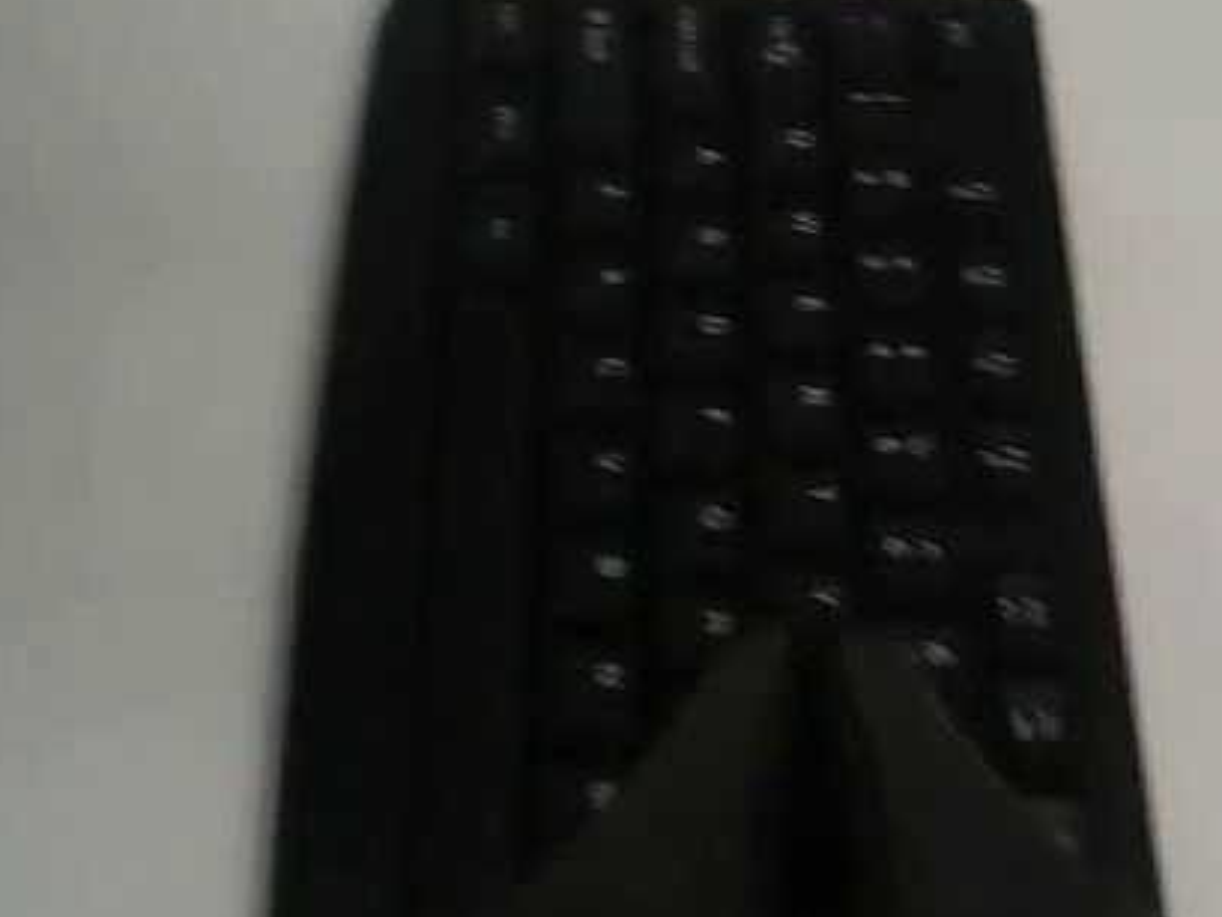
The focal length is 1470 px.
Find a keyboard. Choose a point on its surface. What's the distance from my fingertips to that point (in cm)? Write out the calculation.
Where the fingertips would meet: at (810, 806), depth ≈ 12.0 cm
Keyboard: at (703, 342), depth ≈ 27.6 cm
Ahead = object depth − fingertip depth = 27.6 − 12.0 = 15.6 cm
Right of the fingertips ≈ -1.8 cm
Down from the fingertips ≈ -4.3 cm
Straight-line distance = √(ahead² + right² + down²) = √(15.6² + (-1.8)² + (-4.3)²) = 16.3 cm
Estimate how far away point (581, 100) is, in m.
0.29
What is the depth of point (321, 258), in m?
0.29
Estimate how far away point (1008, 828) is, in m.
0.08
